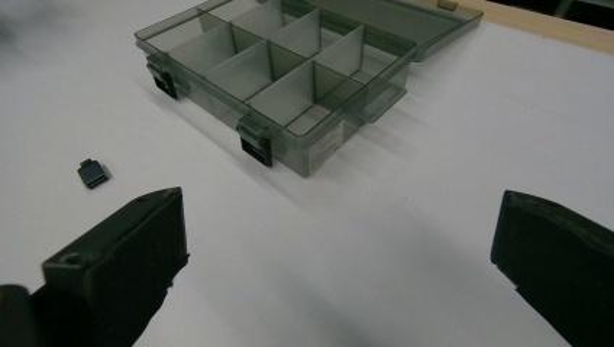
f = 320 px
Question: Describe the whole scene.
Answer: An open, see-through plastic box with dividers and two dark latches sits on a white surface. A small black item lies on the surface to the left of it. Two dark gripper fingers reach in from the lower left and lower right.

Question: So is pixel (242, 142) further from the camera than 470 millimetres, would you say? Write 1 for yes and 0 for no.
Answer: 0

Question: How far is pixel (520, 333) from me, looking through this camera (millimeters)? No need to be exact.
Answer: 146 millimetres.

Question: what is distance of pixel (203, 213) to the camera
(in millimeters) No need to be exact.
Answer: 201 millimetres.

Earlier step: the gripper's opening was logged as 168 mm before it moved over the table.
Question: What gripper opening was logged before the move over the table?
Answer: The logged gripper opening was 168 mm.

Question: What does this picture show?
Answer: A gripper's view of a white surface with an open, divided plastic box and a small black item on it.

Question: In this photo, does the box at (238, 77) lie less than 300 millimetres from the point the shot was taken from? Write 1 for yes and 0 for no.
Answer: 1

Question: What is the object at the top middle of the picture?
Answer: A clear plastic compartment box

